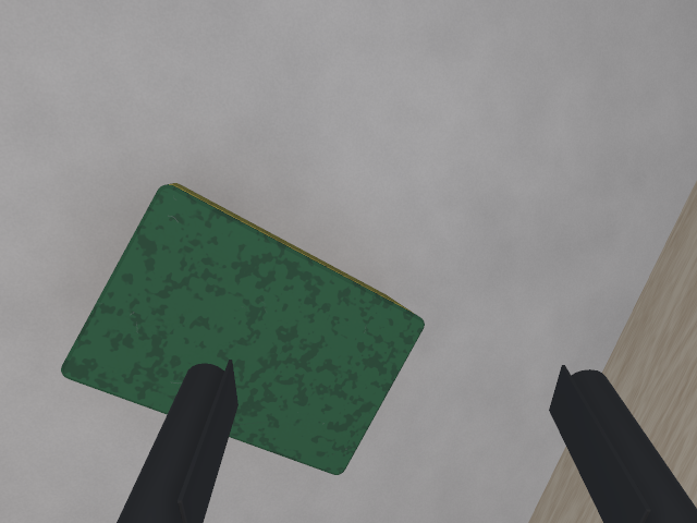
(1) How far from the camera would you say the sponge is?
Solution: about 0.136 m
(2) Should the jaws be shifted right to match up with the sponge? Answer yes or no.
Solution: no
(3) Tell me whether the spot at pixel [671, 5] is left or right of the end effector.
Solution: right
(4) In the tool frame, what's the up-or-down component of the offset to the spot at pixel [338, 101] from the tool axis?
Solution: up: 0.046 m
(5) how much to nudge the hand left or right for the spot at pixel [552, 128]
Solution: right: 0.073 m
